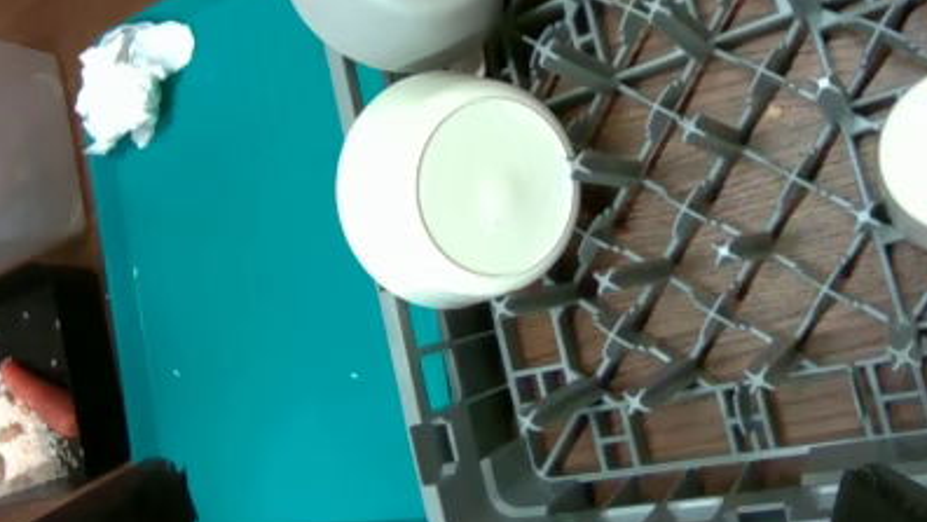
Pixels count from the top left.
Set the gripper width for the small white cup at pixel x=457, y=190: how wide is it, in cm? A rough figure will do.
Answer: 11
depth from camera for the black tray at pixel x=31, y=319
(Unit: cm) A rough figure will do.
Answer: 67
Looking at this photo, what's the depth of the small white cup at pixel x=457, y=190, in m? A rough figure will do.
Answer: 0.33
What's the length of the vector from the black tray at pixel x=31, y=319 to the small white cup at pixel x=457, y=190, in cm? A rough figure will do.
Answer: 54
